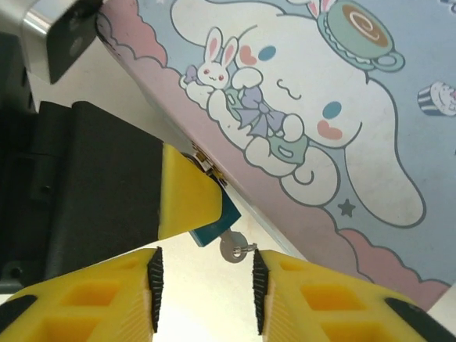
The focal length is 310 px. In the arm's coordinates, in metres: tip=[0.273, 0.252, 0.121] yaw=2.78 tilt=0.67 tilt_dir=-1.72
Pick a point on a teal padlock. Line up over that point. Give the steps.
Teal padlock: at (227, 214)
Going straight down, the gripper lands at: (235, 237)
Offset right in the image: about 0.001 m
Offset up in the image: about 0.015 m
Image right, in the arm's axes = (cos(yaw), sin(yaw)) = (cos(2.78), sin(2.78)) = (-0.935, 0.354)
Image up, in the arm's axes = (-sin(yaw), cos(yaw)) = (-0.354, -0.935)
Move = offset right * image right + offset up * image up = 0.001 * (-0.935, 0.354) + 0.015 * (-0.354, -0.935) = (-0.006, -0.014) m
New position = tip + move = (0.273, 0.252) + (-0.006, -0.014) = (0.267, 0.238) m
Distance to move = sqrt((-0.006)^2 + (-0.014)^2) = 0.015 m
Lined up to begin with (within 0.02 m)? 0.015 < 0.02, so yes
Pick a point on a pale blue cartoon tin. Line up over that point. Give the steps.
Pale blue cartoon tin: at (323, 115)
Going straight down, the gripper lands at: (235, 237)
Offset right in the image: about 0.042 m
Offset up in the image: about 0.053 m
Image right, in the arm's axes = (cos(yaw), sin(yaw)) = (cos(2.78), sin(2.78)) = (-0.935, 0.354)
Image up, in the arm's axes = (-sin(yaw), cos(yaw)) = (-0.354, -0.935)
Move = offset right * image right + offset up * image up = 0.042 * (-0.935, 0.354) + 0.053 * (-0.354, -0.935) = (-0.058, -0.035) m
New position = tip + move = (0.273, 0.252) + (-0.058, -0.035) = (0.215, 0.217) m
Distance to move = sqrt((-0.058)^2 + (-0.035)^2) = 0.068 m
Lined up to begin with (within 0.02 m)? 0.068 >= 0.02, so no
